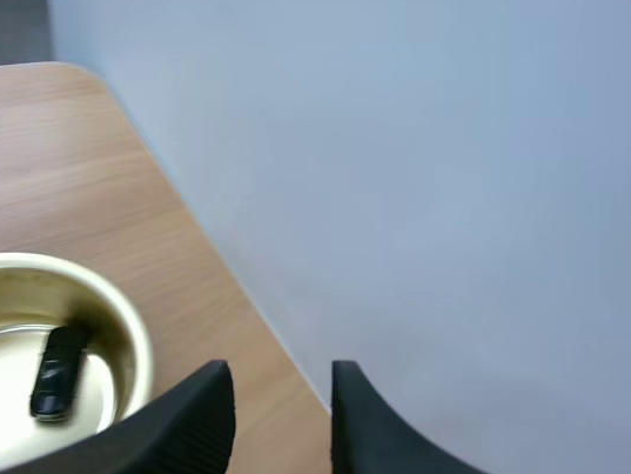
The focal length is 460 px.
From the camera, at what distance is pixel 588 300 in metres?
0.179

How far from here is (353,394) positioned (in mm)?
91

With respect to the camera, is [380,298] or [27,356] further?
[27,356]

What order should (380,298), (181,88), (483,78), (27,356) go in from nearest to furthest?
(483,78), (380,298), (27,356), (181,88)

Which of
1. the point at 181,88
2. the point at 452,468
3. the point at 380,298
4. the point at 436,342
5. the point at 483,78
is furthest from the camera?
the point at 181,88

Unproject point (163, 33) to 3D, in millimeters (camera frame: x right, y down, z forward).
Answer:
(-122, -163, 375)

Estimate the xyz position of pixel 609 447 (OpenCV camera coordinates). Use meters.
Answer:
(0.132, 0.094, 0.194)

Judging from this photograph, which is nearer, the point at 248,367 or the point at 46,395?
the point at 46,395

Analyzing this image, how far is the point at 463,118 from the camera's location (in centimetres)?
19.5

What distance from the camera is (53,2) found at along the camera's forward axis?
55.3 cm

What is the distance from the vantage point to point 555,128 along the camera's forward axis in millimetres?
167

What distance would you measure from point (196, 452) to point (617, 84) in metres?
0.165

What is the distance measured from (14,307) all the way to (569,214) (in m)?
0.348

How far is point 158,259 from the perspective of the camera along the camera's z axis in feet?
1.366

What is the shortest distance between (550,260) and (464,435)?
135 mm

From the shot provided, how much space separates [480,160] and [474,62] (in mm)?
40

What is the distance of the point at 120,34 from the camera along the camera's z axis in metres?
0.443

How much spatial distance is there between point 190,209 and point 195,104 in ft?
0.392

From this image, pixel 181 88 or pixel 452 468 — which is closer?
pixel 452 468

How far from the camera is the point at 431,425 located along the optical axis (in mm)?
285

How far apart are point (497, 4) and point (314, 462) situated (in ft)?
1.108

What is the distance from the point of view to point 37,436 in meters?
0.302

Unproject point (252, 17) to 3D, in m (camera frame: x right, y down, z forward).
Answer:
(-0.038, -0.133, 0.282)
